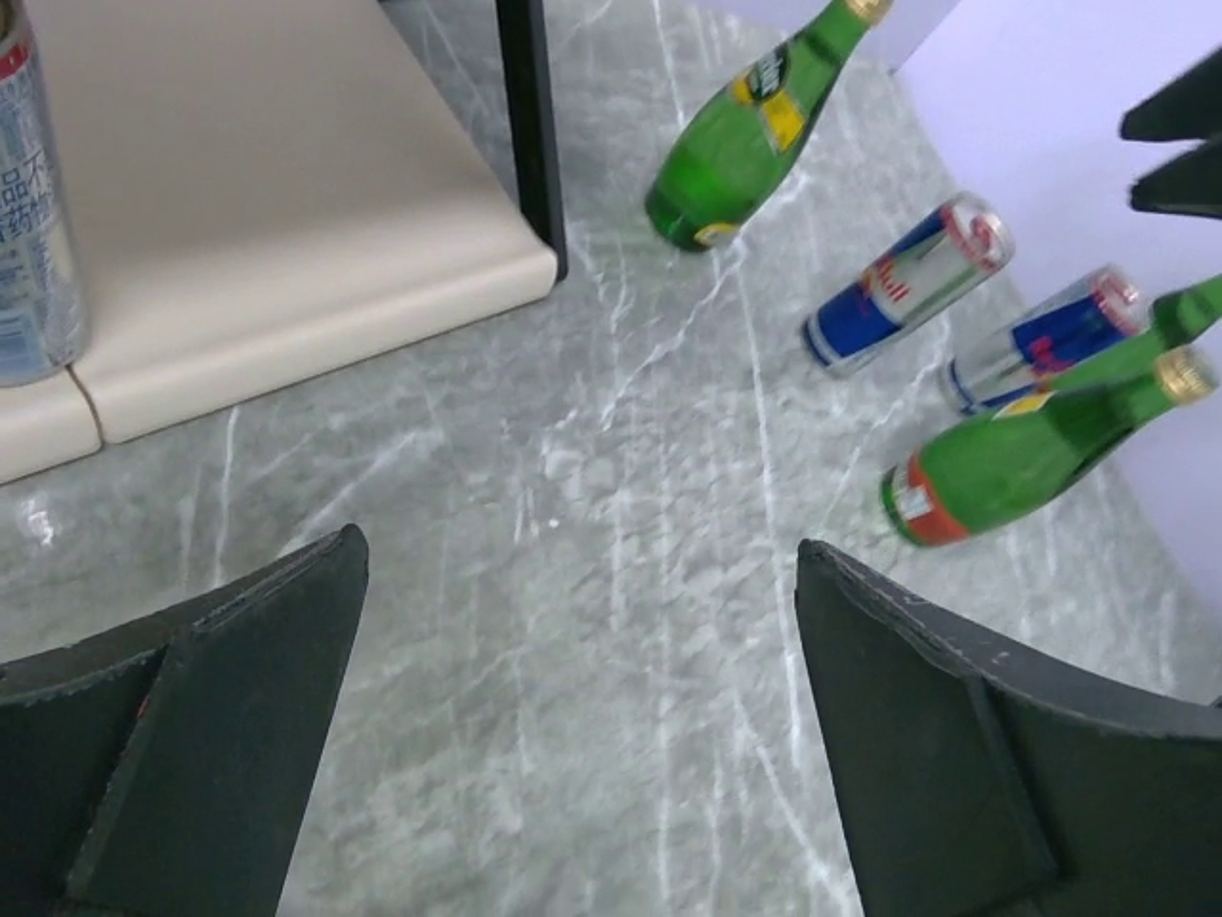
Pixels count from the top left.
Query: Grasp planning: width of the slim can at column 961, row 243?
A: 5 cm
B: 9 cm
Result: A: 5 cm
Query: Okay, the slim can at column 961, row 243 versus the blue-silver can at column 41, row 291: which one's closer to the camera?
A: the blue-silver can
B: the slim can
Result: A: the blue-silver can
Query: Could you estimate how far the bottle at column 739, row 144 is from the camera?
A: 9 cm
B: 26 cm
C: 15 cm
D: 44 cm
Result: D: 44 cm
